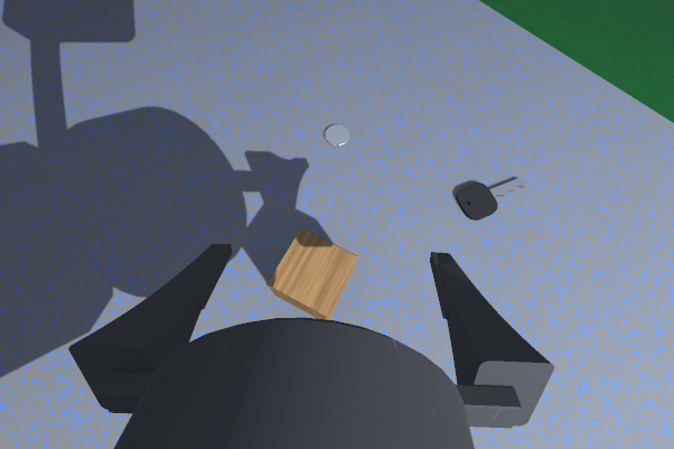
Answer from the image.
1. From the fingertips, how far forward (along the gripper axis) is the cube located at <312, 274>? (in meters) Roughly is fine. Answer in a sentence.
In the gripper's forward direction, the gap from the tips to the cube located at <312, 274> measures 0.03 meters.
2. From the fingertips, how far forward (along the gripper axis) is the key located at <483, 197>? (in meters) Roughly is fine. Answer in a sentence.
In the gripper's forward direction, the gap from the tips to the key located at <483, 197> measures 0.11 meters.
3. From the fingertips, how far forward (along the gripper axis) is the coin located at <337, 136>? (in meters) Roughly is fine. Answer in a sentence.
In the gripper's forward direction, the gap from the tips to the coin located at <337, 136> measures 0.15 meters.
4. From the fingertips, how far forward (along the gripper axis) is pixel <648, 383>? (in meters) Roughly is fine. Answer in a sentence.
In the gripper's forward direction, the gap from the tips to pixel <648, 383> measures 0.02 meters.
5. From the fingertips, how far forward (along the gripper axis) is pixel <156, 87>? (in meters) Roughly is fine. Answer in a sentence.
In the gripper's forward direction, the gap from the tips to pixel <156, 87> measures 0.18 meters.
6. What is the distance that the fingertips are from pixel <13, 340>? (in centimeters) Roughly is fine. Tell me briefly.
The distance separating pixel <13, 340> from the fingertips is 20 centimeters.
